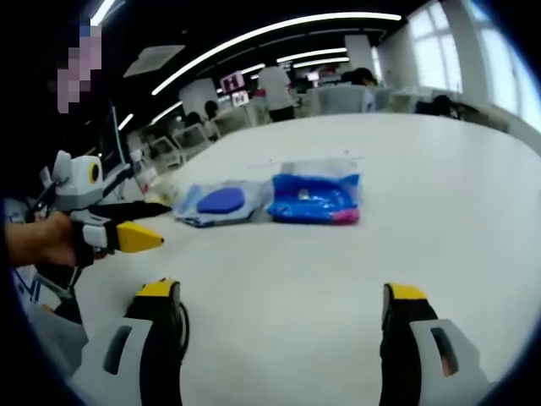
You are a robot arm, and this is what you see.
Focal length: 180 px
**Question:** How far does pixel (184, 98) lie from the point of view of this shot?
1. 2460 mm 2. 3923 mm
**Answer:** 2.

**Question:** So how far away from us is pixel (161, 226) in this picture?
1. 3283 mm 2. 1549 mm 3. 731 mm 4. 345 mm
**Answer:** 4.

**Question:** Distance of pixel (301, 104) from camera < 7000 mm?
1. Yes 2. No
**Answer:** 1.

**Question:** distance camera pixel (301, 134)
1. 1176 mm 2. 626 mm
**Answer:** 2.

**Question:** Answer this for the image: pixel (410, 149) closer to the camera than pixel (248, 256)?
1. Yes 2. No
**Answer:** 2.

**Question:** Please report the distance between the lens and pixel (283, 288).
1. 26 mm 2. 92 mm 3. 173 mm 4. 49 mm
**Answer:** 3.

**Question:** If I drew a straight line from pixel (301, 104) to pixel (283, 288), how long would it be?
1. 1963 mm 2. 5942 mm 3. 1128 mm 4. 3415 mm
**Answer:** 4.

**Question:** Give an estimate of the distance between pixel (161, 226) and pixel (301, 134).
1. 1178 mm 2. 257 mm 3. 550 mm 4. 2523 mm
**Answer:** 3.

